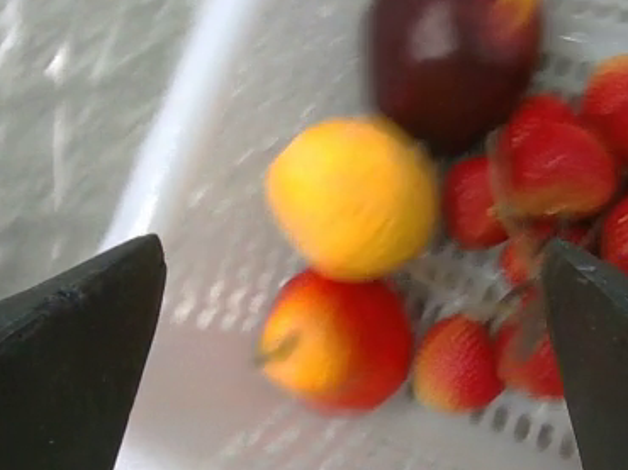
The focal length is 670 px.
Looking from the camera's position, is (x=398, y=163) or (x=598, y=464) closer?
(x=598, y=464)

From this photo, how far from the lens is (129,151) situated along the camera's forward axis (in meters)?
0.359

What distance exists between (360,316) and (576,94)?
14.4 centimetres

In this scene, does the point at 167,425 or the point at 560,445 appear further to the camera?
the point at 560,445

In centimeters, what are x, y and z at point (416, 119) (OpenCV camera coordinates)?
(4.1, -4.6, 25.9)

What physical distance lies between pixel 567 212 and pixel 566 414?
3.89 inches

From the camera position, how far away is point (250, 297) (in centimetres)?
27.0

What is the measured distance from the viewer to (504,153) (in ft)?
0.773

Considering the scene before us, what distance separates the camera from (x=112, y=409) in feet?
0.427

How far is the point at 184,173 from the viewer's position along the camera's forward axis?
23.0cm

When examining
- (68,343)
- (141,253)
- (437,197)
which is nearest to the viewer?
(68,343)

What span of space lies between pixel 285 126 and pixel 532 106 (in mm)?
97

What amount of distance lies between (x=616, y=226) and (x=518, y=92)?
0.224 ft

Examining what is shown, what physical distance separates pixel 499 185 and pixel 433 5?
0.072 meters

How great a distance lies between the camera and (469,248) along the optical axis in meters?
0.266

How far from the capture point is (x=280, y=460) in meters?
0.242

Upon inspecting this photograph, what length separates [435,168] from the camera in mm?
276

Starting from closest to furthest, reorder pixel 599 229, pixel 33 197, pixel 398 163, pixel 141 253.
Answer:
pixel 141 253 < pixel 599 229 < pixel 398 163 < pixel 33 197

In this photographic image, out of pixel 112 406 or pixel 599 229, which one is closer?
pixel 112 406

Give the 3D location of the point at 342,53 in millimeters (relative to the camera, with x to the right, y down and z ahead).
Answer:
(12, -77, 278)

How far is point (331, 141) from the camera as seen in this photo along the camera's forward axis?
0.239 m

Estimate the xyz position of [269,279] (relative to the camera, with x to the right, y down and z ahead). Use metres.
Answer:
(-0.018, 0.017, 0.276)

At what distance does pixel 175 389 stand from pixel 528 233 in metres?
0.135
